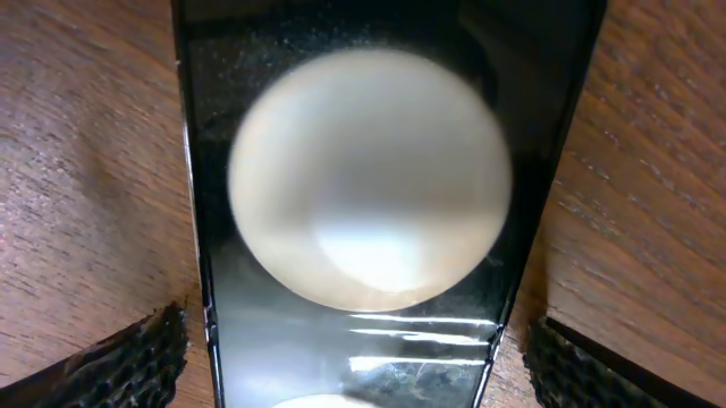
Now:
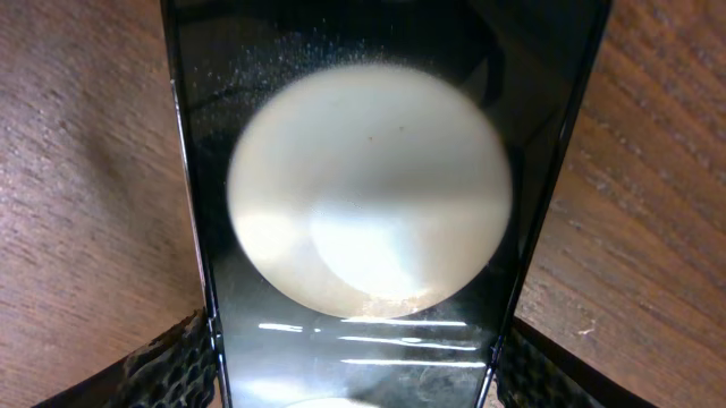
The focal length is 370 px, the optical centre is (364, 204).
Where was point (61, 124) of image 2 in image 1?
[60, 165]
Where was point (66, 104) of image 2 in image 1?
[64, 147]
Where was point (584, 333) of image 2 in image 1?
hidden
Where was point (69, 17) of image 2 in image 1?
[68, 69]
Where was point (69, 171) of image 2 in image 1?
[68, 208]
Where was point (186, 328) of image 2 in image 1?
on the gripper
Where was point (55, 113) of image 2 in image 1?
[54, 156]
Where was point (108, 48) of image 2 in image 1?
[103, 95]
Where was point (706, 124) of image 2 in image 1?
[667, 150]
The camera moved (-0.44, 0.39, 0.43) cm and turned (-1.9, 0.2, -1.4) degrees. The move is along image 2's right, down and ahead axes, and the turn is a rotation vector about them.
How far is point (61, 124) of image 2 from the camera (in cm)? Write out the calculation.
In image 1: (60, 165)
Lens distortion: small
Without the rotation = (60, 165) rotated by (1.9, -0.2, 1.4) degrees = (58, 145)
Shift in y = 145 - 124 = 21 px
Pixels from centre = 145 - 204 = -59 px
Depth = (focal length * move down - pixels from centre * move ahead) / shift = (370 * 0.39 - (-59) * 0.43) / 21 = (144.3 - (-25.37)) / 21 = 169.67 / 21 = 8.1 cm
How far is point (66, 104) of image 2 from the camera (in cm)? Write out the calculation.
In image 1: (64, 147)
Lens distortion: small
Without the rotation = (64, 147) rotated by (1.9, -0.2, 1.4) degrees = (62, 127)
Shift in y = 127 - 104 = 23 px
Pixels from centre = 127 - 204 = -77 px
Depth = (focal length * move down - pixels from centre * move ahead) / shift = (370 * 0.39 - (-77) * 0.43) / 23 = (144.3 - (-33.11)) / 23 = 177.41 / 23 = 7.7 cm
